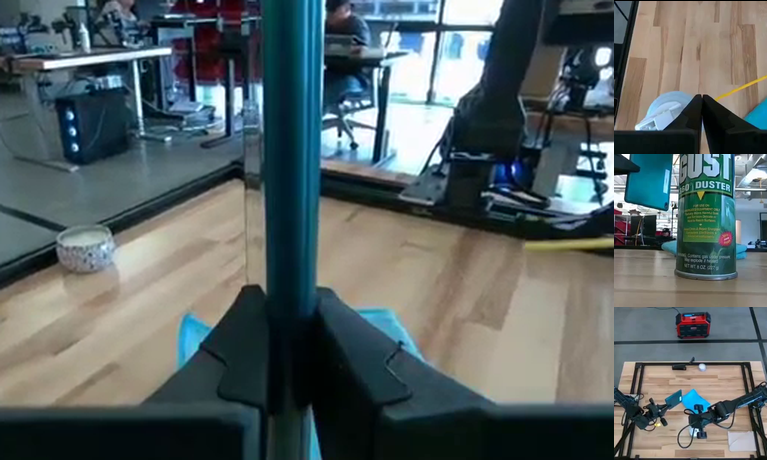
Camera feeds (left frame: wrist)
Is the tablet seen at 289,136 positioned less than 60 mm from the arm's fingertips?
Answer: yep
